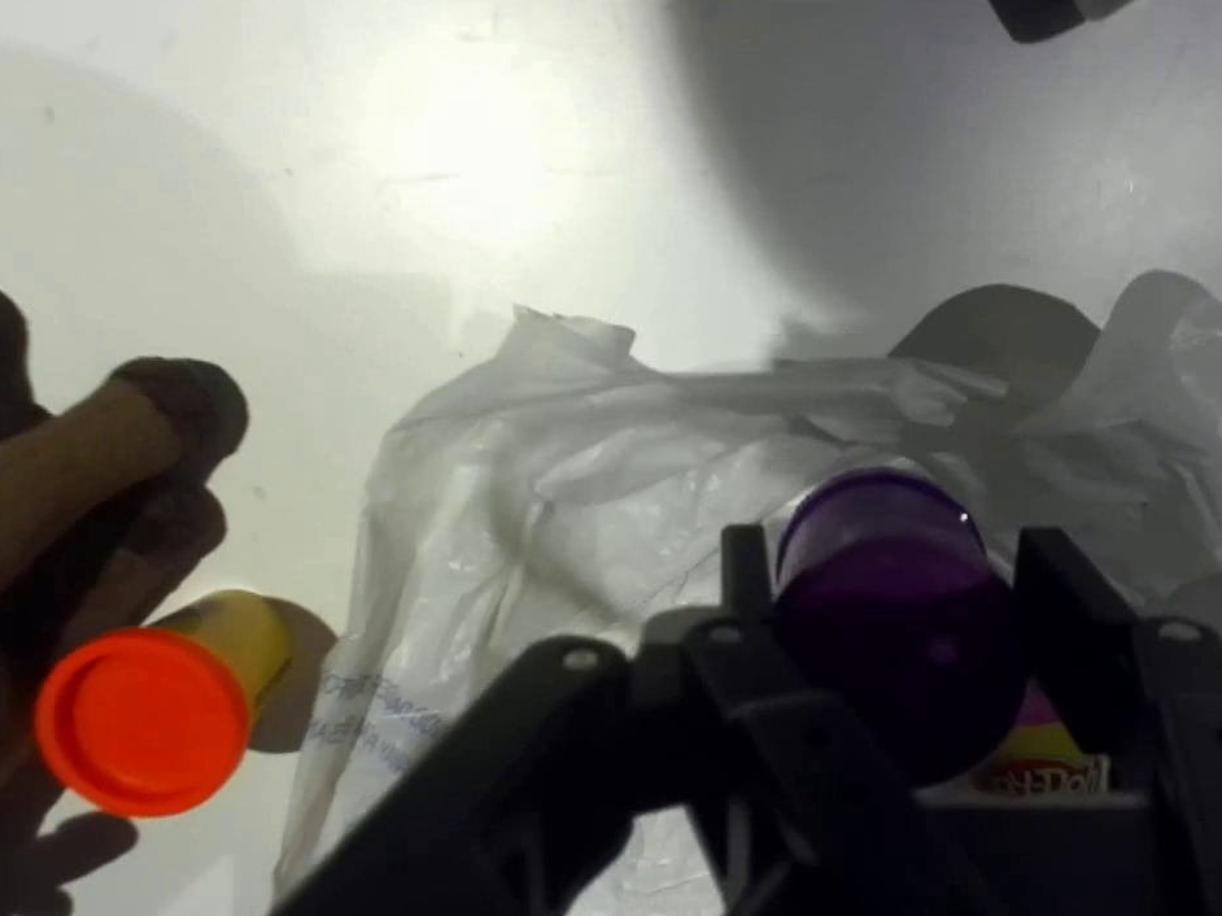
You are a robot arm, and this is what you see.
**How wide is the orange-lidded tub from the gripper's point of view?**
47 mm

